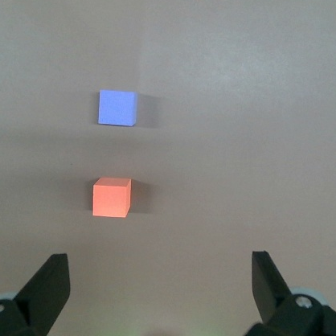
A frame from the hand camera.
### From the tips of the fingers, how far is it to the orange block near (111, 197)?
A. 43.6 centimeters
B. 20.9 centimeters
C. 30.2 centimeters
A

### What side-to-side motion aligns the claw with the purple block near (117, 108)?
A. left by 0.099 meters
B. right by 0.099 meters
A

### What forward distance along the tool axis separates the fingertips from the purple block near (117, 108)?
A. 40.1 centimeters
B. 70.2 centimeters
A

